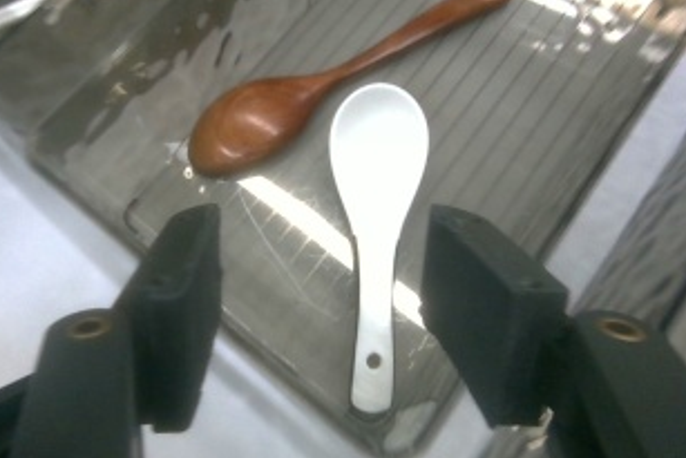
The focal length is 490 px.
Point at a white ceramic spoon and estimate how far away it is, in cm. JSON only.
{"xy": [372, 217], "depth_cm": 20.6}
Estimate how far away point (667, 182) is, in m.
0.199
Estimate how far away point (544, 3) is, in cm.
24.8
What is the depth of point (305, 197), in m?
0.226
